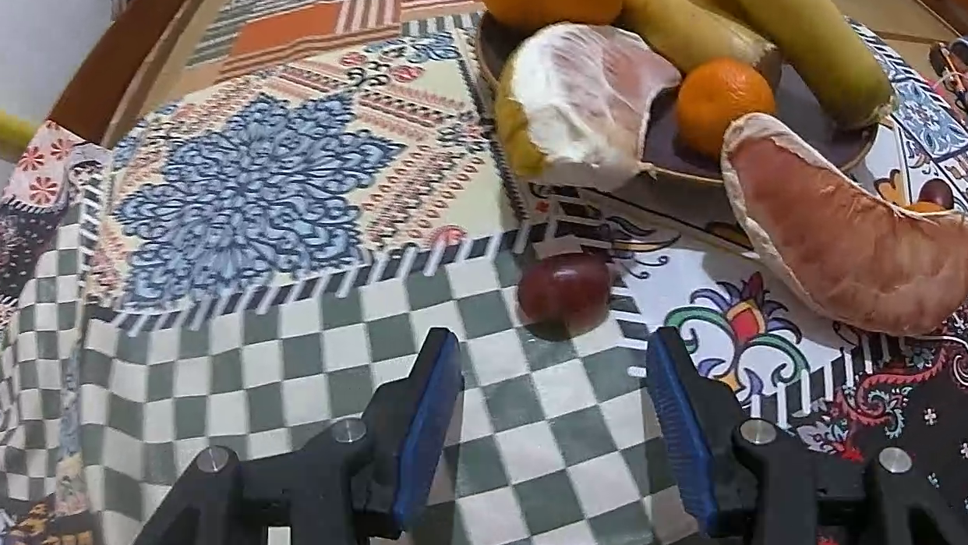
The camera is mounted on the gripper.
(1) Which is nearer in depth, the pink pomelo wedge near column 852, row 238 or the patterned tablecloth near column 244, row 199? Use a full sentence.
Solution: Weighing the pink pomelo wedge near column 852, row 238 against the patterned tablecloth near column 244, row 199 for camera distance, the nearer is the pink pomelo wedge.
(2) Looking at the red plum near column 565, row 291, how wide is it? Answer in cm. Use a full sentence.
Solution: The red plum near column 565, row 291 measures 2.7 cm across.
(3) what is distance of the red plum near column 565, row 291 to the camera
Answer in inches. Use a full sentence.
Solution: The red plum near column 565, row 291 appears at a camera distance of 5.3 in.
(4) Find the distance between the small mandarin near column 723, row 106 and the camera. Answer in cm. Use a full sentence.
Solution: The small mandarin near column 723, row 106 sits 15.3 cm from the camera.
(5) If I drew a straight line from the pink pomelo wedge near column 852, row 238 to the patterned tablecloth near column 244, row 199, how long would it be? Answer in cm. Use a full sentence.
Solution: The estimated distance from the patterned tablecloth near column 244, row 199 to the pink pomelo wedge near column 852, row 238 is 22.3 cm.
